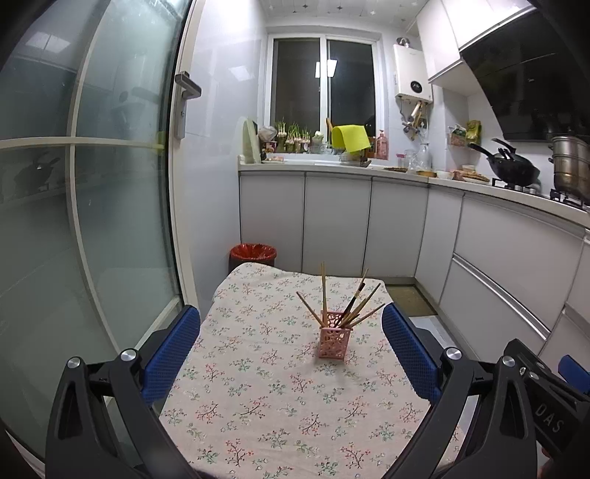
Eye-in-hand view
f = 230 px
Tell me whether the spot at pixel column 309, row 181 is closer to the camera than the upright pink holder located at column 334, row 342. Nope.
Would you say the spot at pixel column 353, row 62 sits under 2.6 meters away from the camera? Yep.
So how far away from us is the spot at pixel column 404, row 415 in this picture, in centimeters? 31.4 centimeters.
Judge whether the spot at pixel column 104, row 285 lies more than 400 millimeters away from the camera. Nope.
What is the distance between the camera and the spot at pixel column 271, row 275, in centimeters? 89.2 centimeters.
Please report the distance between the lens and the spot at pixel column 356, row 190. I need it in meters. 1.285 meters.
